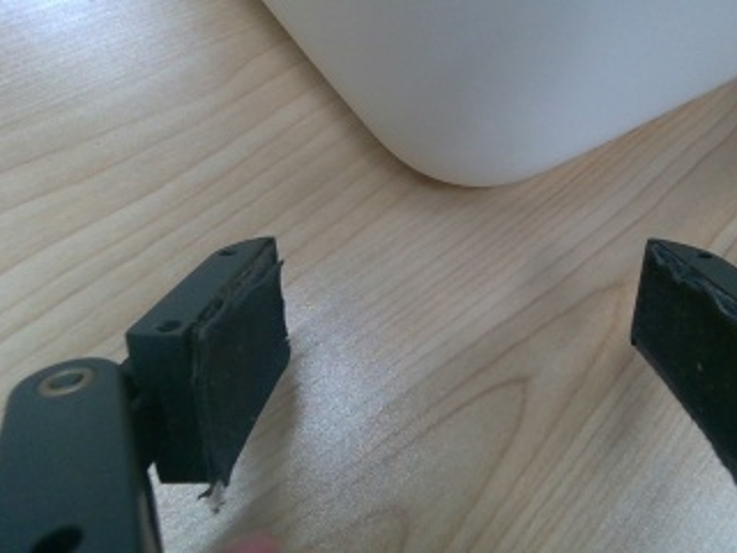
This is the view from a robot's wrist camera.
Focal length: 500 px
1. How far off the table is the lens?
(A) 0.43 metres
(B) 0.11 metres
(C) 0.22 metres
(B)
